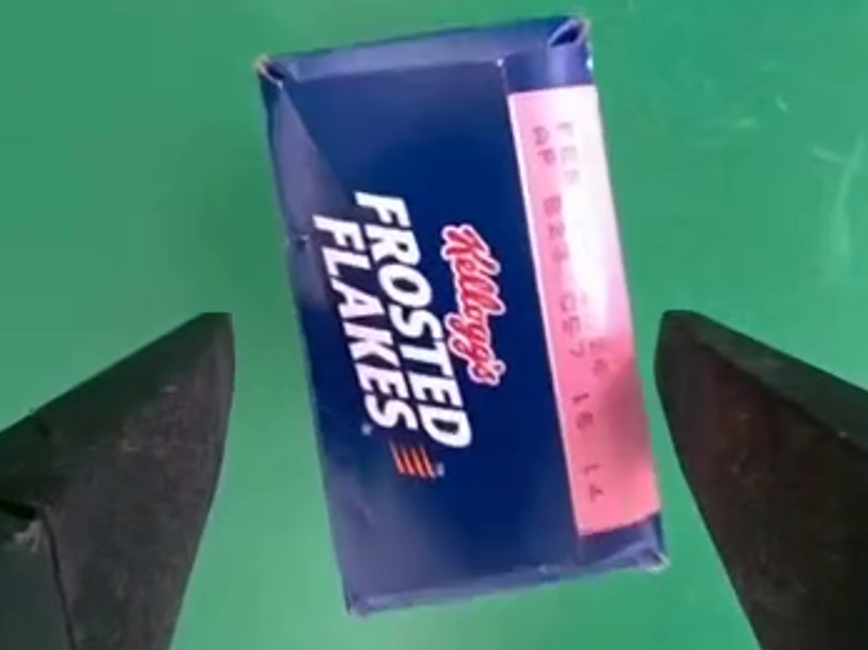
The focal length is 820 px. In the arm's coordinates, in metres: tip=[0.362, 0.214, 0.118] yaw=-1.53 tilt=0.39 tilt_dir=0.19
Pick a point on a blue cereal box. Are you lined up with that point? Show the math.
Blue cereal box: pixel (456, 271)
Going straight down, the gripper lands at: (470, 358)
Offset right in the image ≈ -0.002 m
Offset up in the image ≈ 0.012 m
Image right, in the arm's axes = (cos(yaw), sin(yaw)) = (cos(-1.53), sin(-1.53)) = (0.041, -0.999)
Image up, in the arm's axes = (-sin(yaw), cos(yaw)) = (0.999, 0.041)
Move = offset right · image right + offset up · image up = -0.002 · (0.041, -0.999) + 0.012 · (0.999, 0.041) = (0.012, 0.002) m
Target = tip + move = (0.362, 0.214) + (0.012, 0.002) = (0.374, 0.216) m
Distance to move = √(0.012² + 0.002²) = 0.012 m
Lined up (within 0.02 m)? 0.012 < 0.02, so yes
